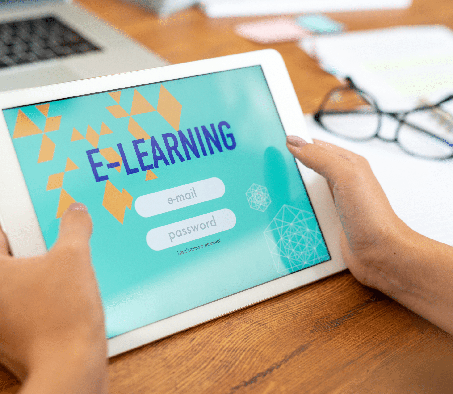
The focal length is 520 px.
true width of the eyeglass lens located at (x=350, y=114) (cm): 5.5
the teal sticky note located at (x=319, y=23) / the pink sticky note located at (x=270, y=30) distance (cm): 6.7
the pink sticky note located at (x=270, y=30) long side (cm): 7.9
